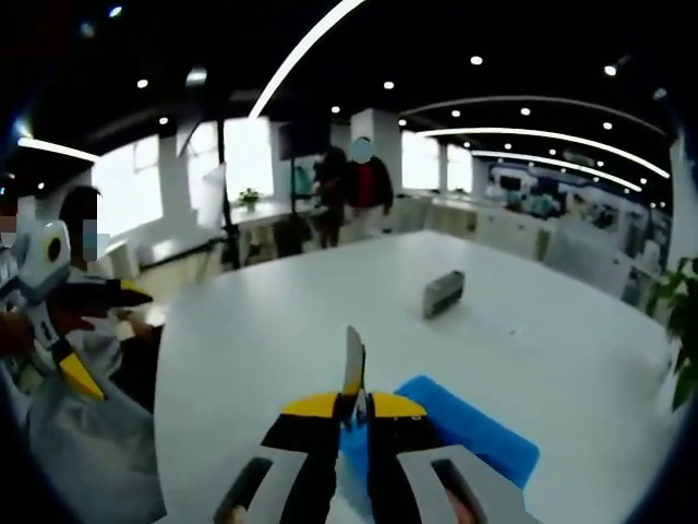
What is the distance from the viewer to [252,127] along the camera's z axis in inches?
122.26

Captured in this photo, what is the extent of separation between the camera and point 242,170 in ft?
10.887

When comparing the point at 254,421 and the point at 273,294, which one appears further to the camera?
the point at 273,294

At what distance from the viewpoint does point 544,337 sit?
1.082 feet

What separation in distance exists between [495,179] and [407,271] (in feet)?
18.611

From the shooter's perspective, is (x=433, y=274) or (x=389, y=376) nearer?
(x=389, y=376)

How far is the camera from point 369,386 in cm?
28.6

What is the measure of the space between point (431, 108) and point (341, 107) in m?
1.637

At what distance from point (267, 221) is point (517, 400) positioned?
80.81 inches

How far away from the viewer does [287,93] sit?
2660 mm

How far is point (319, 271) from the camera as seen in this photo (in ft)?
2.176

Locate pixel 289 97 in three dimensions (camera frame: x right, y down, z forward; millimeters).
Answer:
(-1013, -2929, 2822)

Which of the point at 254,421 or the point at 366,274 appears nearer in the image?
the point at 254,421

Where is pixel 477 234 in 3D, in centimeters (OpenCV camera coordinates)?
(147.4, -51.5, 240.9)

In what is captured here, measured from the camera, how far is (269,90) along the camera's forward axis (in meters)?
2.208

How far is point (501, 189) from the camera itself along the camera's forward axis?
417.0 centimetres

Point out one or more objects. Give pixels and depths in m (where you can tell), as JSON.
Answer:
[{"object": "tweezers", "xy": [353, 366]}, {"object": "container", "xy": [484, 439], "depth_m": 0.164}]

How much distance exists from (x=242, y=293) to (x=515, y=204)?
5418 millimetres
